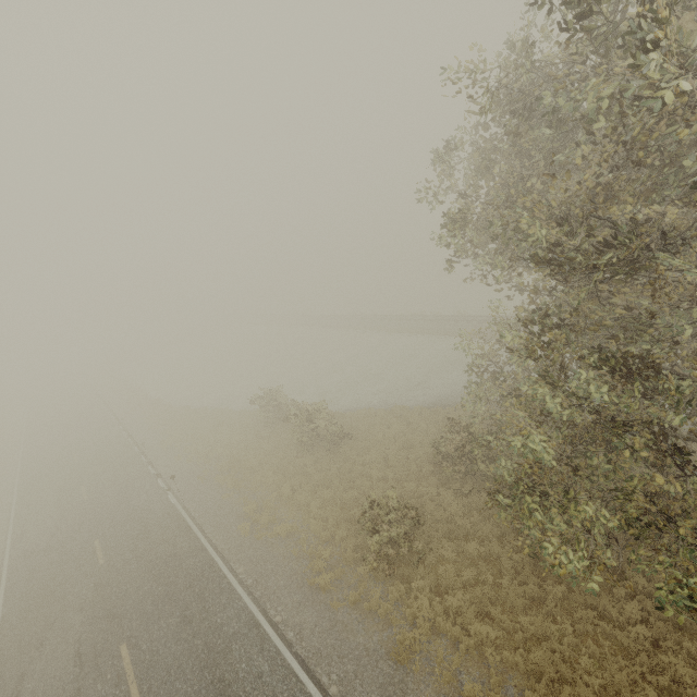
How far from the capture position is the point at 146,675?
10.6 m

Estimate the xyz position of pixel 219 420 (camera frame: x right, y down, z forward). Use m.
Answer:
(-10.13, 5.69, 27.36)

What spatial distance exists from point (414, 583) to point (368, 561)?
205cm

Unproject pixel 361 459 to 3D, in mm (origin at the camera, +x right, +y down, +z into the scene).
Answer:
(684, 6036, 19031)

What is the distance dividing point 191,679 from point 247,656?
166cm

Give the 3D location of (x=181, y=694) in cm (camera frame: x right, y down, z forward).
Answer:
(-476, 985, 993)

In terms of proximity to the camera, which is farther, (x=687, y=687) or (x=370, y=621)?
(x=370, y=621)

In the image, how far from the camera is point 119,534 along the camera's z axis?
1728 centimetres

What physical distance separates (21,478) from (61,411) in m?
17.6

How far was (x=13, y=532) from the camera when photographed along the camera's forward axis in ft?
64.8

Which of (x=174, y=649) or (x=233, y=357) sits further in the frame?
(x=233, y=357)

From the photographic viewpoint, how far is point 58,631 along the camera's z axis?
12836 mm

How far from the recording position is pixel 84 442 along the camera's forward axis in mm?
29922

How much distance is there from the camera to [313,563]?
42.7 ft

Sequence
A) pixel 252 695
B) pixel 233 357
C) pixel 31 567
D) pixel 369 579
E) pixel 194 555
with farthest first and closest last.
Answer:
pixel 233 357 → pixel 31 567 → pixel 194 555 → pixel 369 579 → pixel 252 695

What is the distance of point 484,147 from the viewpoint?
33.4 ft

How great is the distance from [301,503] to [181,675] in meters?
7.32

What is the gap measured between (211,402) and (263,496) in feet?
61.0

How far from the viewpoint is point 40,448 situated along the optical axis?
31172 mm

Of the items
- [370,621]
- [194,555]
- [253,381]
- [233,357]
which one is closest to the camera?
[370,621]

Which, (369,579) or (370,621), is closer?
(370,621)
